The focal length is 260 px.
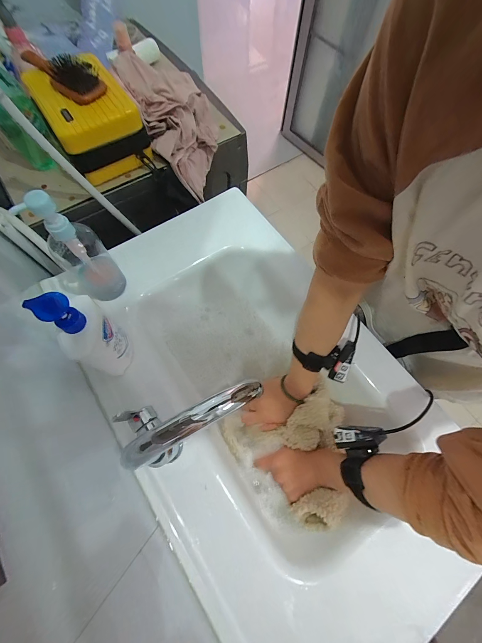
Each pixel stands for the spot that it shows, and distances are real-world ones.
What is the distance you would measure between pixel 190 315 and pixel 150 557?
393 millimetres

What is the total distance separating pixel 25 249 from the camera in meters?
0.52

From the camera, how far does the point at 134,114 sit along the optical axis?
0.48 m

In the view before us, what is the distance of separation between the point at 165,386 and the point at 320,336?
31.0cm

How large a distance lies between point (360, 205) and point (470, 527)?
29.4cm

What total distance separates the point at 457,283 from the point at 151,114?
24.11 inches

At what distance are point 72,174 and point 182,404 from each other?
1.514ft

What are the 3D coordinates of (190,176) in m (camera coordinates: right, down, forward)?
(-0.112, -0.323, 0.583)

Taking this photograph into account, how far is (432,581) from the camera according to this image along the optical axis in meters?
0.42

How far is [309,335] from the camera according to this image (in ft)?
1.31

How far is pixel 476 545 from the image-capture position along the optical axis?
0.732 feet

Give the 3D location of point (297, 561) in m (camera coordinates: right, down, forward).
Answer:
(0.084, 0.355, 0.387)

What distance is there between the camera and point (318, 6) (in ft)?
4.81

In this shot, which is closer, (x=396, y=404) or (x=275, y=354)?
(x=396, y=404)

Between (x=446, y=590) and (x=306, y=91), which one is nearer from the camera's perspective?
(x=446, y=590)

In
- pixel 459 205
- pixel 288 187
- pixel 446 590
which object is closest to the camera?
pixel 459 205

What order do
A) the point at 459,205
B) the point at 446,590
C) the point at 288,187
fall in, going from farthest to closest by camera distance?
the point at 288,187, the point at 446,590, the point at 459,205

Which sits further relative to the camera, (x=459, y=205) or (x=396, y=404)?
(x=396, y=404)

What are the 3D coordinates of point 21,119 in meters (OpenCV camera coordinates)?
(-0.313, -0.289, 0.374)

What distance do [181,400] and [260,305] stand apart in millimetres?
256

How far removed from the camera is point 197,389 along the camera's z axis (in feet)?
1.74

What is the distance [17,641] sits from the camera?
5.73 inches

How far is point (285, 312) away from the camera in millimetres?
548
